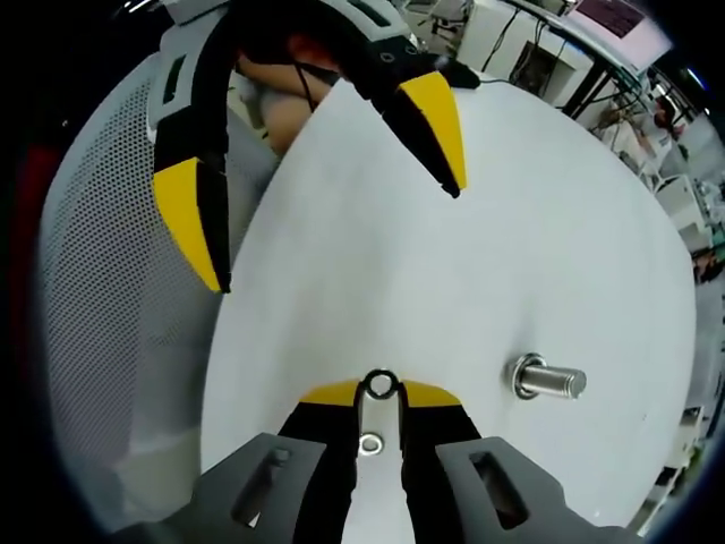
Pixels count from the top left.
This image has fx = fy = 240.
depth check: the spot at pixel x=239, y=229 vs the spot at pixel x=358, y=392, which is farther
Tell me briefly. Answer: the spot at pixel x=239, y=229
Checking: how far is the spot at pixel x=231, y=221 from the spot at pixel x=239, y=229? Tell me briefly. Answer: Roughly 0.4 in.
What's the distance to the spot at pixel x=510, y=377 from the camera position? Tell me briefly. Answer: 5.8 in or so.
